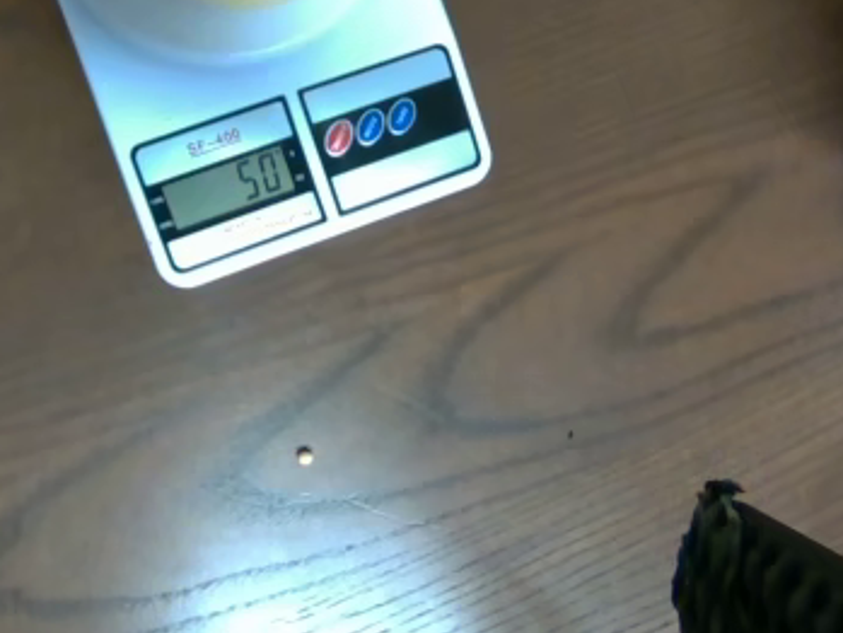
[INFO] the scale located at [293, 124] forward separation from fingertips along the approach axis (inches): 9.9
